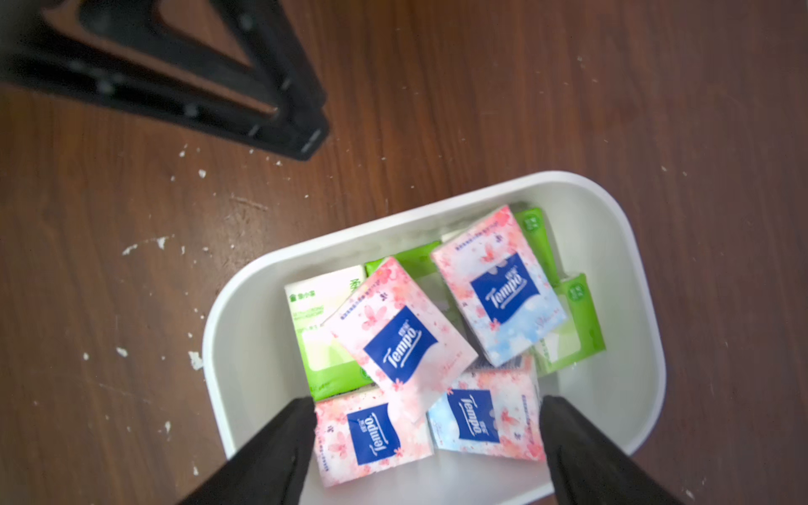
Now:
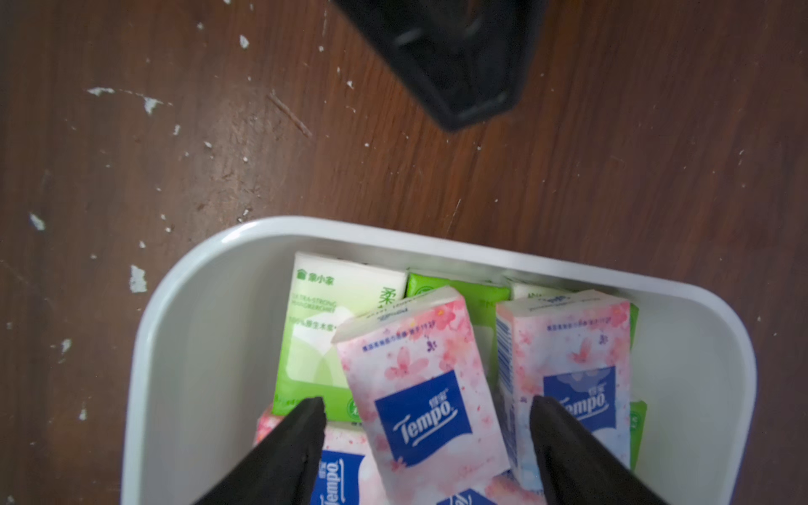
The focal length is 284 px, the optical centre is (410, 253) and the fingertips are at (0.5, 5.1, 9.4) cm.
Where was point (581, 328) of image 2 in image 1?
[479, 238]
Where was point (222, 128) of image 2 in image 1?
[210, 233]
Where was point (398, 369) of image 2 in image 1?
[369, 321]
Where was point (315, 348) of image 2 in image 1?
[322, 342]
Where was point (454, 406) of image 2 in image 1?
[417, 329]
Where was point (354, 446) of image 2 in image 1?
[377, 399]
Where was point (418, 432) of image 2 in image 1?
[400, 357]
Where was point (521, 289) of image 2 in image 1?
[447, 236]
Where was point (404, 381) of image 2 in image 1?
[376, 327]
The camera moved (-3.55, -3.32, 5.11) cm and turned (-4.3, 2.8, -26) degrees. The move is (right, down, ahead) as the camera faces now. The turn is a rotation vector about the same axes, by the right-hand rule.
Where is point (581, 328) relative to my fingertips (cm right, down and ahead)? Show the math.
Match in image 1: (479, 238)
Lens distortion: small
Without the rotation = (479, 238) rotated by (4.3, -2.8, 26) degrees = (469, 246)
Shift in x = 469 - 581 = -112 px
Pixels from centre = 469 - 410 = 59 px
Depth = (focal length · move right - pixels from centre · move ahead) / shift = (284 · (-3.55) - 59 · 5.11) / (-112) = (-1008.2 - 301.49) / (-112) = -1309.69 / (-112) = 11.7 cm
Right of the camera ≈ 7.0 cm
Down from the camera ≈ 2.9 cm
Offset = (right, down, depth) - fingertips = (7.0, 2.9, 11.7) - (0.5, 5.1, 9.4) = (6.5, -2.2, 2.3) cm
Between the fingers? no
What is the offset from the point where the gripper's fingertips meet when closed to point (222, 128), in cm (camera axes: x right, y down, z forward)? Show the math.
Match in image 1: (210, 233)
Lens distortion: small, but non-square pixels can throw off triangulation
Depth by eye ≈ 14.5 cm
Right of the camera ≈ -9.6 cm
Down from the camera ≈ -6.0 cm
Offset = (right, down, depth) - fingertips = (-9.6, -6.0, 14.5) - (0.5, 5.1, 9.4) = (-10.1, -11.1, 5.1) cm
Between the fingers? no
